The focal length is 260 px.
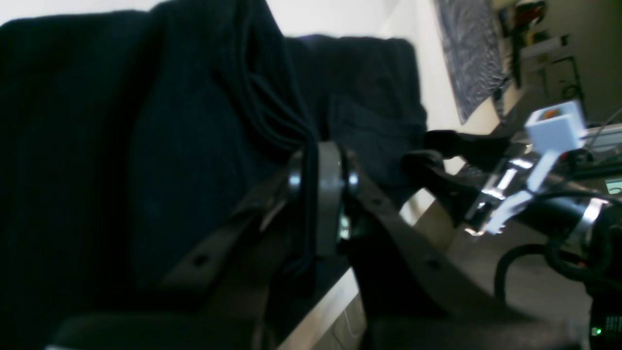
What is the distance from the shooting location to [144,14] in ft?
0.474

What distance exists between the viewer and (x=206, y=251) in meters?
0.065

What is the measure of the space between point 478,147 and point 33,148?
1.206 feet

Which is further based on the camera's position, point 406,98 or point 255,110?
point 406,98

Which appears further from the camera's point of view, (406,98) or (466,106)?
(466,106)

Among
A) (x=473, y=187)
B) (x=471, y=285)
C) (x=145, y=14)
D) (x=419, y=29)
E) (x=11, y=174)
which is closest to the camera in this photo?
(x=471, y=285)

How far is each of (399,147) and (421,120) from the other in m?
0.062

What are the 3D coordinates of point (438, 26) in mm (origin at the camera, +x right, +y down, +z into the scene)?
(230, -286, 495)

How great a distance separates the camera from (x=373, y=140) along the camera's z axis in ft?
0.869

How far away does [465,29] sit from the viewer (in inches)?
24.26

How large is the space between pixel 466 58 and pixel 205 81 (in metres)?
0.636

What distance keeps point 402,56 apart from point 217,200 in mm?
274

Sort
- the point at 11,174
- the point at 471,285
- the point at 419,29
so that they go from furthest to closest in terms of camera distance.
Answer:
the point at 419,29 > the point at 11,174 > the point at 471,285

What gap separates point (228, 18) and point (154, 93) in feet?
0.195

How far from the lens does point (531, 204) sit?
228 millimetres

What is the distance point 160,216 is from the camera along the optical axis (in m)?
0.134

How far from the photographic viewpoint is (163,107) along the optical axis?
139 mm

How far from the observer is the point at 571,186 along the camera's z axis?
223 mm

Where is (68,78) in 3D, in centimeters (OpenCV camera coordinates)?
(-11.1, -4.4, 11.6)

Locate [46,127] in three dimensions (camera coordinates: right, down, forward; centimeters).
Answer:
(-11.5, -2.2, 11.1)

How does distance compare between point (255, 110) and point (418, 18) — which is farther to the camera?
point (418, 18)

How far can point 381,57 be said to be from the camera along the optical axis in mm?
283

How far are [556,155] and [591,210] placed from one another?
56 mm
